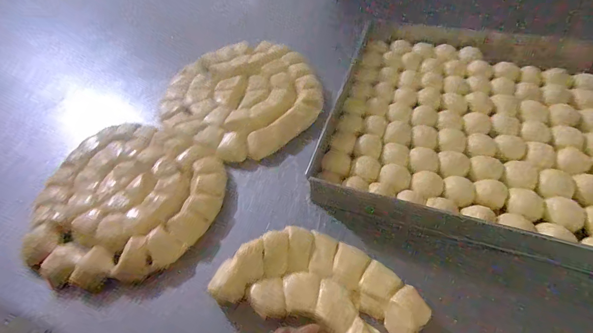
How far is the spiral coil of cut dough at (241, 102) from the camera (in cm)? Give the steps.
Edge pixels: (160, 104), (324, 103)
Physical size ≈ 30.8 cm
Size in pixels = √((324 − 160)² + (104 − 103)²) = 164 px
Focal length ≈ 330 px
Depth = focal length × physical size / size in pixels = 330 × 30.8 / 164 = 62.0 cm
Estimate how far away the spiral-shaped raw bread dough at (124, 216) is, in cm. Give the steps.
Edge pixels: (33, 207), (222, 206)
Physical size ≈ 28.3 cm
Size in pixels = √((222 − 33)² + (207 − 206)²) = 189 px
Depth = focal length × physical size / size in pixels = 330 × 28.3 / 189 = 49.4 cm
